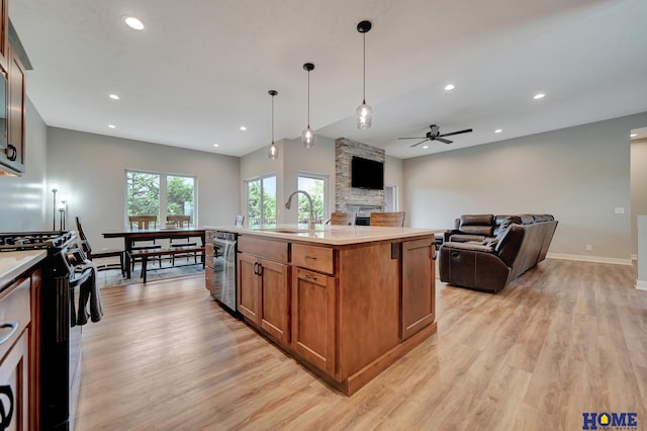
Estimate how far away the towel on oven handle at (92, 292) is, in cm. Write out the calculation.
Edges: (87, 263), (96, 322)
Physical size ≈ 33.6 cm
Size in pixels = √((96 − 87)² + (322 − 263)²) = 60 px
Focal length ≈ 250 px
Depth = focal length × physical size / size in pixels = 250 × 33.6 / 60 = 140.0 cm
